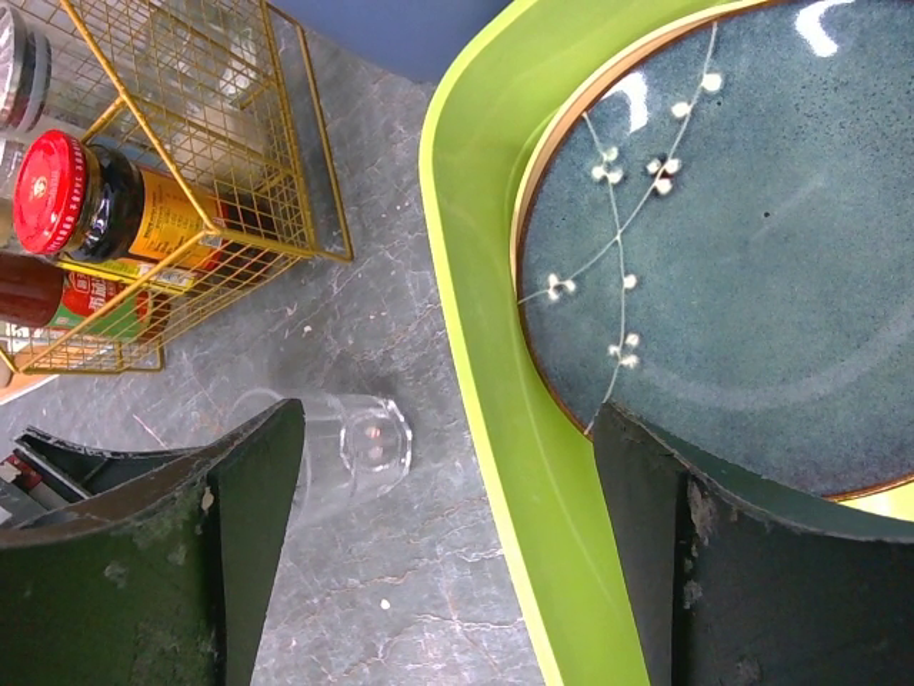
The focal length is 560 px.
Input: Determine how far the end effector tips are from the plate at pixel (729, 243).
Output: 173 millimetres
